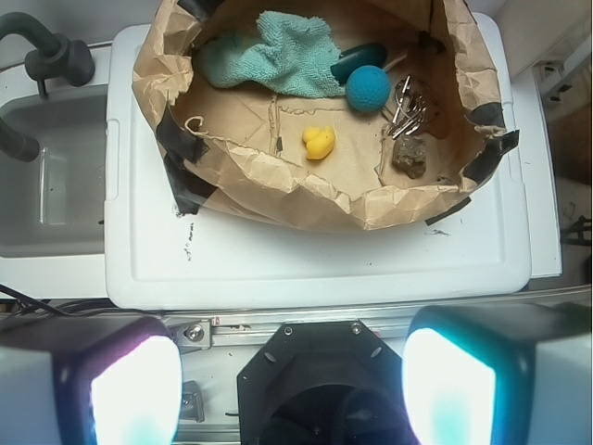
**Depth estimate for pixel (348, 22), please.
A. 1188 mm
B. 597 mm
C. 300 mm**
C

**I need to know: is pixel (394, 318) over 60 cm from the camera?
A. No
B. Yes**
A

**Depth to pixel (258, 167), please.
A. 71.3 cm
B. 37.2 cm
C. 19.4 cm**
C

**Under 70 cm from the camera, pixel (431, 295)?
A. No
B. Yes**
B

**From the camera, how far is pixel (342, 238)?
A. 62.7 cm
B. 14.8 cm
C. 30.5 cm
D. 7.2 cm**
C

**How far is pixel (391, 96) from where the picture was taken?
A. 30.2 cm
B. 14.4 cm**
A

